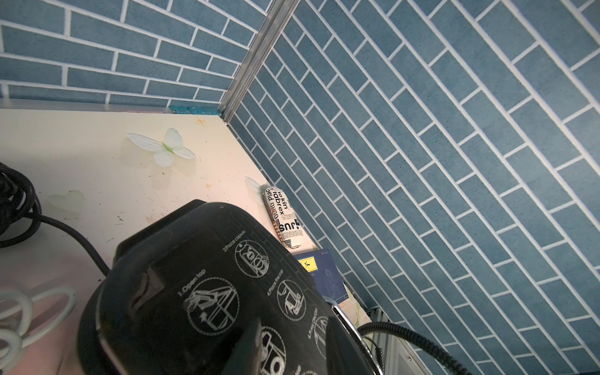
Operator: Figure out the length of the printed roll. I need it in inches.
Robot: The true length of the printed roll, not its pixel size, is 6.0 inches.
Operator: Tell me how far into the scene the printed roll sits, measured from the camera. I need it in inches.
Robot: The depth at the printed roll is 19.5 inches.
